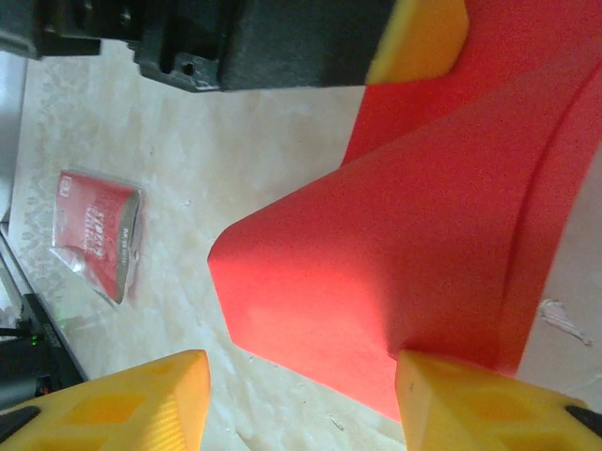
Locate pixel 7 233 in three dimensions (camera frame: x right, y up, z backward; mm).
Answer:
(-430, -6, -535)

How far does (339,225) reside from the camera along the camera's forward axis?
99 mm

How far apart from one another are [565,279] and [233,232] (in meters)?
0.097

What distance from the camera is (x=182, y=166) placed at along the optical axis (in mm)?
215

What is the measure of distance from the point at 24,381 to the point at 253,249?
34.2 centimetres

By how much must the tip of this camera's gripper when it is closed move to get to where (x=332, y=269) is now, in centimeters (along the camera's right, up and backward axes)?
(0.8, 2.4, -0.8)

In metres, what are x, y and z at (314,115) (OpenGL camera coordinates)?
(0.005, 0.046, -0.149)

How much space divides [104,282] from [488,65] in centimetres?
26.2

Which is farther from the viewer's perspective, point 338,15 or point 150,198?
point 150,198

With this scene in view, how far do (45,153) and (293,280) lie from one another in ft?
1.394

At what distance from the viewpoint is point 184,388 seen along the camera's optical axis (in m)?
0.076

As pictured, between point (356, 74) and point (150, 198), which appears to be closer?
point (356, 74)

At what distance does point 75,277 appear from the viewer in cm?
33.3

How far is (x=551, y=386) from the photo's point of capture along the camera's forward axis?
0.094 meters

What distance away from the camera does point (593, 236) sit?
0.293ft

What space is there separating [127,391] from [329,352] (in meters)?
0.062

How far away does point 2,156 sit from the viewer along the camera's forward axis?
0.531m

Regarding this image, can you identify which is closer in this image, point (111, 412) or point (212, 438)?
point (111, 412)

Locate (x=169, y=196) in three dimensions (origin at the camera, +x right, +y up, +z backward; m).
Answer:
(-0.080, 0.020, -0.224)

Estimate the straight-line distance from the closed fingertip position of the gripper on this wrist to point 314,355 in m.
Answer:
0.028

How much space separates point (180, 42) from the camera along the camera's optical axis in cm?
9.1

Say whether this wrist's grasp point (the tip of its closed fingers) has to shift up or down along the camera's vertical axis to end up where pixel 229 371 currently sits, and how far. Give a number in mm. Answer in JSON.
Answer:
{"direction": "down", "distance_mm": 34}

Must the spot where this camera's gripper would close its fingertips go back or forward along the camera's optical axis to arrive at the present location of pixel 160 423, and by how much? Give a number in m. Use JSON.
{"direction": "back", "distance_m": 0.029}

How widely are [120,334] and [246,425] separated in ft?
0.464

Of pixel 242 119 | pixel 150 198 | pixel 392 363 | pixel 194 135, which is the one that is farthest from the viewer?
pixel 150 198

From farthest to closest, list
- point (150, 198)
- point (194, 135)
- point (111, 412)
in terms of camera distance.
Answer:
point (150, 198)
point (194, 135)
point (111, 412)

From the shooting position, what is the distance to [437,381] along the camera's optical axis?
0.072 m
